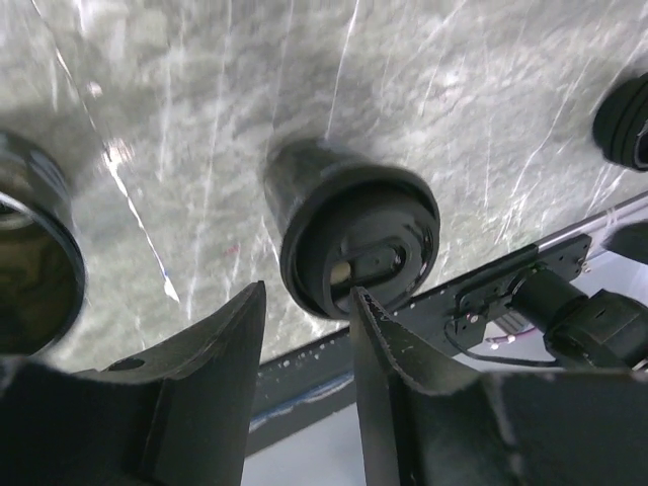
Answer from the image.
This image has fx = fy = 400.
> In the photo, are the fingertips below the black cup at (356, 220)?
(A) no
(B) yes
B
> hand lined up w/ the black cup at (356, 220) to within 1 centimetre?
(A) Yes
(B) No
B
